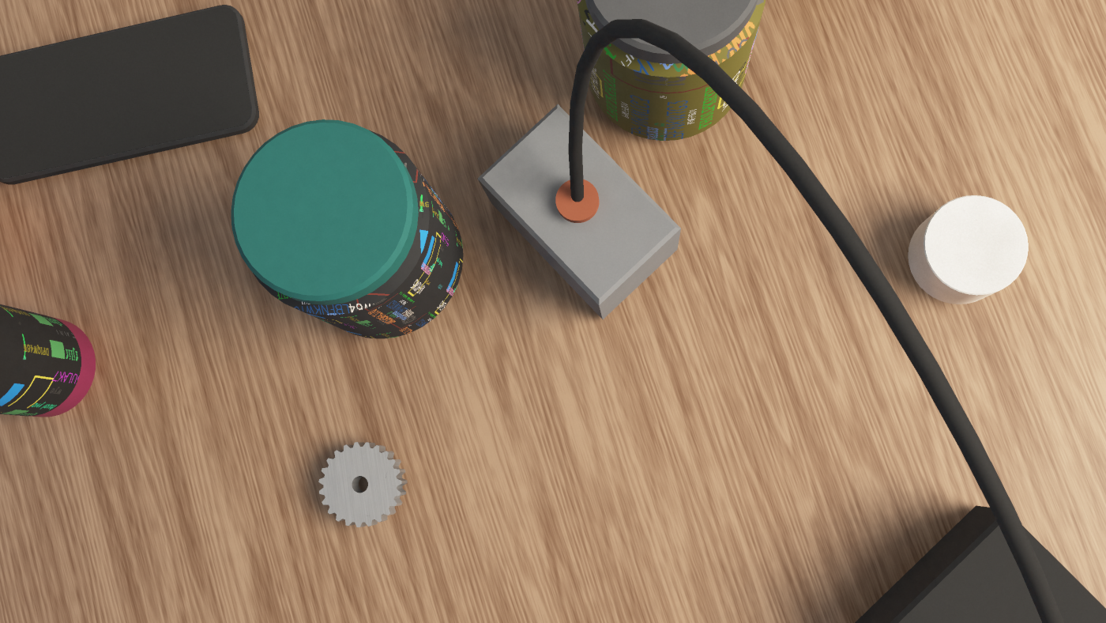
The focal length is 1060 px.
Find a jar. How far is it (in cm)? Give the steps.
Location: (346, 229)
Edges: (310, 315), (389, 139)
Size in pixels = √((389 − 310)² + (315 − 139)²) = 193 px
Real size ≈ 8.3 cm
Depth = focal length × real size / size in pixels = 1060 × 8.3 / 193 = 45.6 cm
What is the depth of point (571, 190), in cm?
49.2
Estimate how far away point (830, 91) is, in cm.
55.6
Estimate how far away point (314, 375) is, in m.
0.557
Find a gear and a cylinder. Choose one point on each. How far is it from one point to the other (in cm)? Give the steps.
Gear: pixel (348, 489), depth ≈ 53.4 cm
Cylinder: pixel (968, 250), depth ≈ 50.8 cm
Gap across the image ≈ 32.3 cm
Depth gap = 53.4 − 50.8 = 2.6 cm
Distance = √(gap across the image² + depth gap²) = √(32.3² + 2.6²) = 32.4 cm
